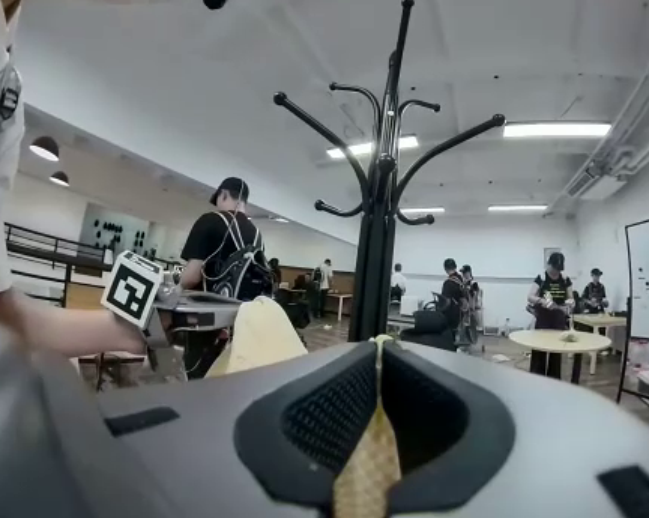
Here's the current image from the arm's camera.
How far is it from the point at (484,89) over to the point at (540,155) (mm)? 1733 millimeters.
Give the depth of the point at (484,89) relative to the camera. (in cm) 191 centimeters.
